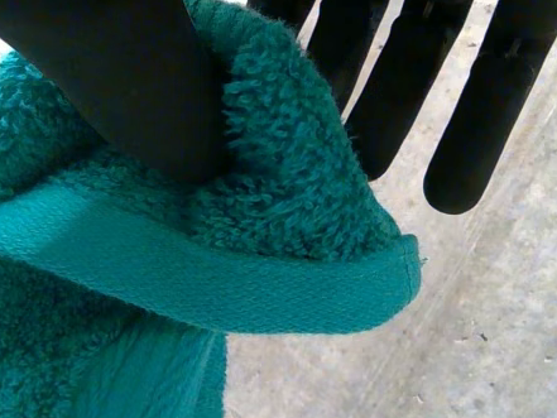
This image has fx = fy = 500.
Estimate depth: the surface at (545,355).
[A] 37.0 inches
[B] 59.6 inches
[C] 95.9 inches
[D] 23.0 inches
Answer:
[D] 23.0 inches
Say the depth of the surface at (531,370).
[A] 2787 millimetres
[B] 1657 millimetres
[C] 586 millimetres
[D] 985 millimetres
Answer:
[C] 586 millimetres
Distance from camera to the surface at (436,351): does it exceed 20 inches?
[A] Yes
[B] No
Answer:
[A] Yes
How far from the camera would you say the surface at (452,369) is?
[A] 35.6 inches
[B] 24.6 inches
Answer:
[B] 24.6 inches
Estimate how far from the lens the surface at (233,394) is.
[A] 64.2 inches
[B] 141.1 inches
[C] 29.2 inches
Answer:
[C] 29.2 inches
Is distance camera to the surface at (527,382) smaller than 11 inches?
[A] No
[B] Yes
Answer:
[A] No
